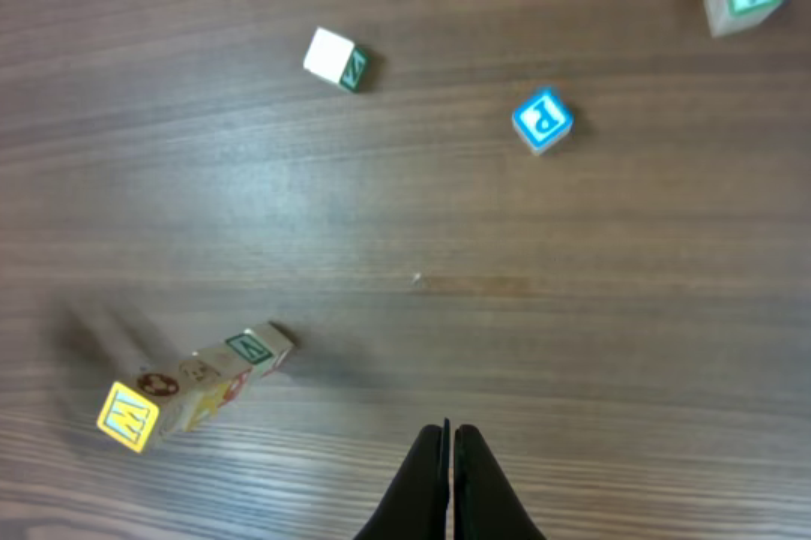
Q: Is pulling the blue cube at (542, 117) to the left in the photo a way to move it away from the white cube at (337, 60)?
[a] no [b] yes
A: a
Q: Which side of the white cube at (337, 60), right or left in the camera view, faces away from the blue cube at (542, 117)?
[a] left [b] right
A: a
